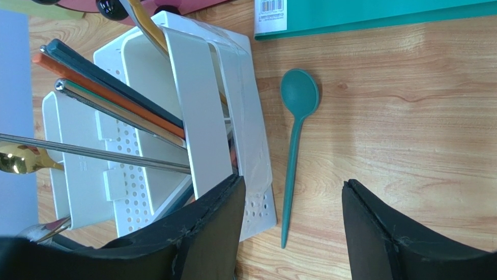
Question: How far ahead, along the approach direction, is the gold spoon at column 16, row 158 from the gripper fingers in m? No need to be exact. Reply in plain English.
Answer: The remaining forward travel before the fingers are even with the gold spoon at column 16, row 158 is 0.08 metres.

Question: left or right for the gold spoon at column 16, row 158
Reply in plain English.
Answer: With respect to the fingers, the gold spoon at column 16, row 158 is located on the left.

